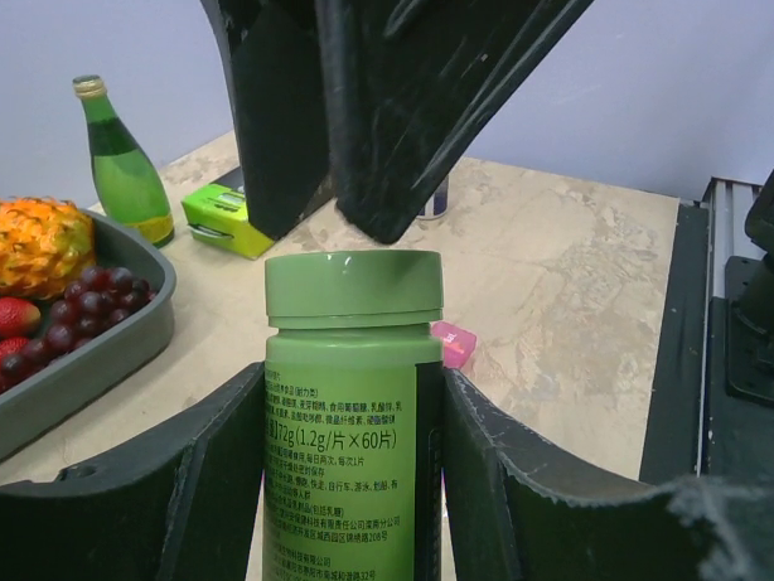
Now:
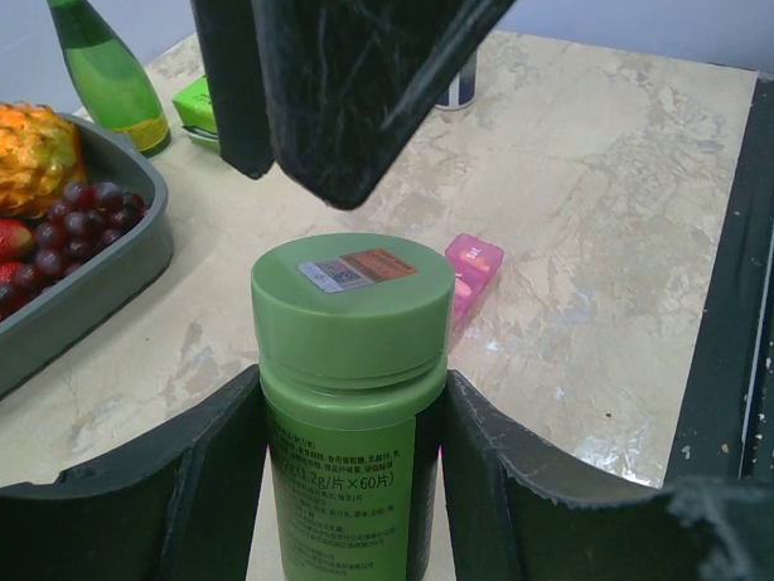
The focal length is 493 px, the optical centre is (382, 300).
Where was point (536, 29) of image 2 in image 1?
[497, 158]
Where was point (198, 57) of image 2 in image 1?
[202, 166]
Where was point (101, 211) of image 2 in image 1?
[112, 292]
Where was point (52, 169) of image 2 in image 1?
[69, 255]
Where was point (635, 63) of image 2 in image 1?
[581, 187]
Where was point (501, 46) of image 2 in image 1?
[468, 169]
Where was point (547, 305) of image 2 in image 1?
[516, 385]
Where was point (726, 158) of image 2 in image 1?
[660, 264]
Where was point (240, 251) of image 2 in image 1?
[236, 334]
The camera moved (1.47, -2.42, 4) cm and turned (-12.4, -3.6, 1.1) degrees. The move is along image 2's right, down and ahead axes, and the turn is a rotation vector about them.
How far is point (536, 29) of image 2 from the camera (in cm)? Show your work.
Match in image 1: (497, 158)
Lens distortion: small
With the camera's turn undone = (497, 158) rotated by (12.4, 3.6, -1.1) degrees = (539, 26)
Parallax in x = 539 - 536 = 3 px, too small to triangulate
Depth by eye ≈ 64.8 cm
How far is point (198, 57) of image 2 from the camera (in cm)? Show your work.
Match in image 1: (202, 166)
Lens distortion: small
With the camera's turn undone = (202, 166) rotated by (12.4, 3.6, -1.1) degrees = (219, 50)
Parallax in x = 219 - 198 = 21 px
Pixels from centre = 219 - 382 = -163 px
Depth = (focal length × move right - pixels from centre × move ahead) / parallax = (493 × 1.47 - (-163) × 4) / 21 = (724.71 - (-652)) / 21 = 1376.71 / 21 = 65.6 cm
